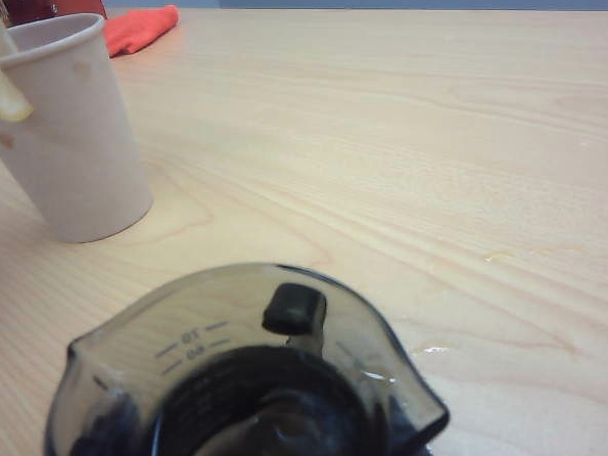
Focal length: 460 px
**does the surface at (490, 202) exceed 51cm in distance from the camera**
No.

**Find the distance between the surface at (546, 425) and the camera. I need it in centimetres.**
12.6cm.

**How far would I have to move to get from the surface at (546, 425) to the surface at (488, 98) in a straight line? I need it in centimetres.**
22.0cm.

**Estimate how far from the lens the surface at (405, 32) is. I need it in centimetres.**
43.3cm.

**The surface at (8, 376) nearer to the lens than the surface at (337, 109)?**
Yes.

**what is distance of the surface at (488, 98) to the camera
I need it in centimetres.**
29.3cm.

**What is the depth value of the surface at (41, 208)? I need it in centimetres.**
22.6cm.

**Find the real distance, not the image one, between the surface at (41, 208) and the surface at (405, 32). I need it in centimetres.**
34.9cm.

